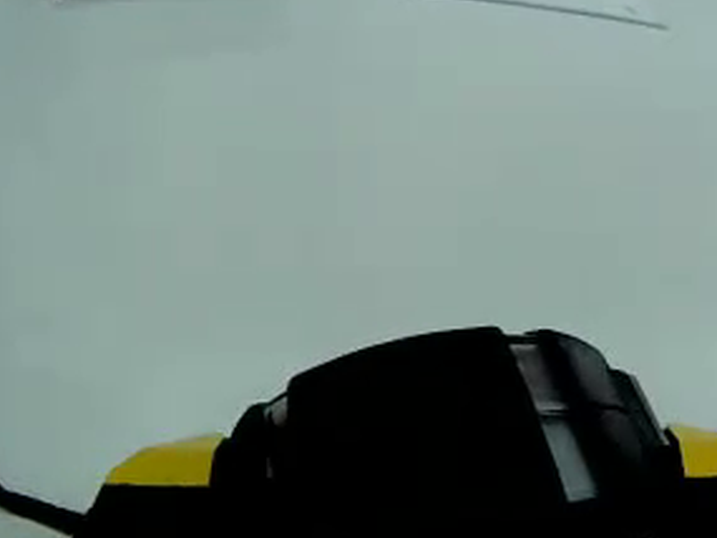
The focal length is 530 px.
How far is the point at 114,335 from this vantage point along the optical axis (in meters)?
0.17

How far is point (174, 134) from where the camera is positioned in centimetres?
24.9

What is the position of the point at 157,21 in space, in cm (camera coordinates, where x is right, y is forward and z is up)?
(-15.2, 33.7, 16.7)

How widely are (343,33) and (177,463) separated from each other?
1.031 ft

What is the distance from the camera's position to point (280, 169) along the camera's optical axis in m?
0.24

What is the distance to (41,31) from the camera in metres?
0.32

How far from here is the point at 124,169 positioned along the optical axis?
23.0 cm

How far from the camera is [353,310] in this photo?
0.623 feet

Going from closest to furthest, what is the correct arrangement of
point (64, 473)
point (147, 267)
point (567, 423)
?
point (567, 423) < point (64, 473) < point (147, 267)

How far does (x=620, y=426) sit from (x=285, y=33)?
0.33m

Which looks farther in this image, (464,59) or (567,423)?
(464,59)

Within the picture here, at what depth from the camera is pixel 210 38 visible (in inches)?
12.64

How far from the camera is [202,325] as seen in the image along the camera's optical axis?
0.18 m

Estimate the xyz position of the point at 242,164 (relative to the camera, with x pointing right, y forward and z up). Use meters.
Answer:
(-0.054, 0.238, 0.046)

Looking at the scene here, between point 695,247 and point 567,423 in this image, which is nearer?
point 567,423

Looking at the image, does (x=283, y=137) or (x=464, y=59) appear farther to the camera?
(x=464, y=59)

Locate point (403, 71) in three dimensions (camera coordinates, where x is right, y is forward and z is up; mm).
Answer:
(25, 308, 119)

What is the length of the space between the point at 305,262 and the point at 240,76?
0.15 meters

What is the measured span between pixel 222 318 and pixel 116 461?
6.3 cm

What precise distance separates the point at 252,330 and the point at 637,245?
16.8 cm

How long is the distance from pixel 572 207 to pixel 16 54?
1.205 feet

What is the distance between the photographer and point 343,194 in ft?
0.75

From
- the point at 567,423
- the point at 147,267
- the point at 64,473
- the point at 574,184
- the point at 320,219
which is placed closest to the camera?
the point at 567,423
